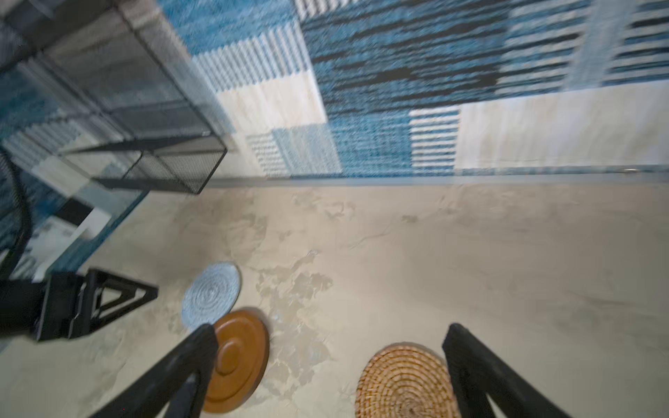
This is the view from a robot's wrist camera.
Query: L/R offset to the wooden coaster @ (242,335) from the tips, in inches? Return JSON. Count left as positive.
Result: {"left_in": 4.6}
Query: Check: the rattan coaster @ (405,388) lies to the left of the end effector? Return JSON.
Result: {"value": false}
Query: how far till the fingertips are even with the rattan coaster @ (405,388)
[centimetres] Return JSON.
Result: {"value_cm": 7.2}
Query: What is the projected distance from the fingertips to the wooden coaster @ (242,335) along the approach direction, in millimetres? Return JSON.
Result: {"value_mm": 150}
